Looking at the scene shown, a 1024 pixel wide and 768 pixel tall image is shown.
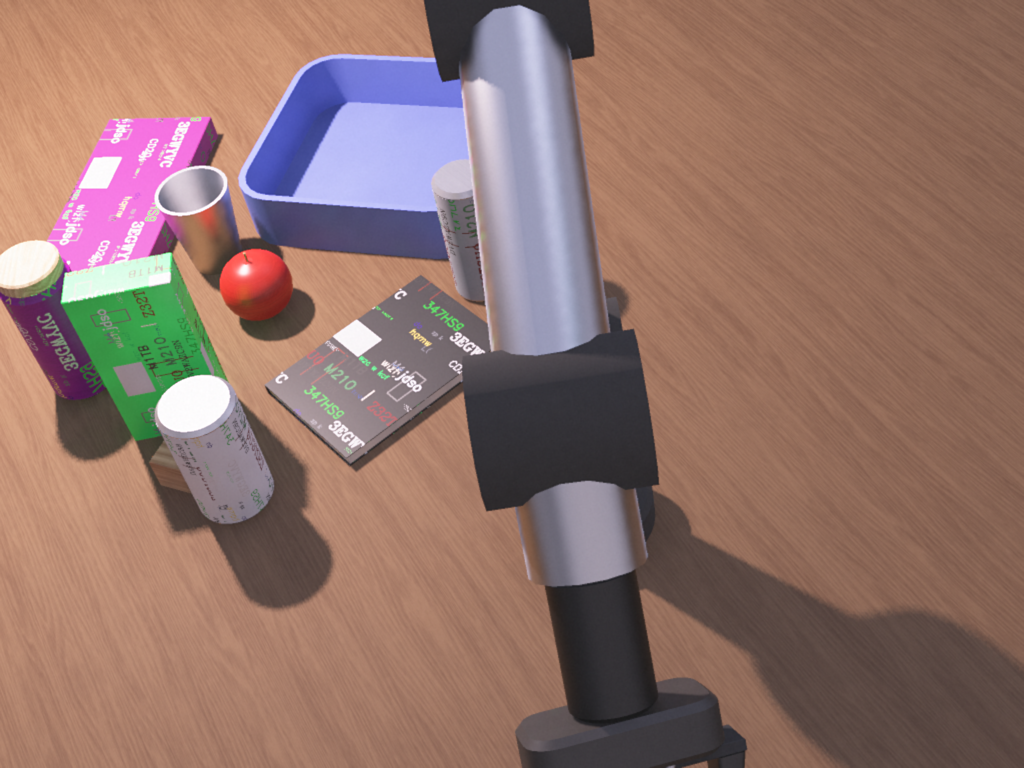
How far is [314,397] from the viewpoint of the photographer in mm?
1263

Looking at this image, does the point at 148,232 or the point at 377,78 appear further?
the point at 377,78

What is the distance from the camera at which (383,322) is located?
1313mm

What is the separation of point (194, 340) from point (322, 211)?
234 millimetres

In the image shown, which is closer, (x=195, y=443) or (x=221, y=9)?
(x=195, y=443)

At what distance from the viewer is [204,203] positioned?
1408 mm

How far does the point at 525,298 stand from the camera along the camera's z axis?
2.110ft

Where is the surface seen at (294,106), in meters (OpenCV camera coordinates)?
(-0.229, -0.293, 1.499)

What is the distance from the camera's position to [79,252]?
1419 millimetres

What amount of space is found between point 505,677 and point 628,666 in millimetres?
430

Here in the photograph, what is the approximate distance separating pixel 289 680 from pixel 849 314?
0.57m

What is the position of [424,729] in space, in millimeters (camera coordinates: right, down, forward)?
(-64, 254, 1043)

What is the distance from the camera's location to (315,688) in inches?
42.48

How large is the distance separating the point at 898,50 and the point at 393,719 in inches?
35.01

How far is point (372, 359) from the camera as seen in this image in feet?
4.21

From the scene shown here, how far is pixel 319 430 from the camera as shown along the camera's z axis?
1.24 metres

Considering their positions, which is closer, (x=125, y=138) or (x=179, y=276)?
(x=179, y=276)
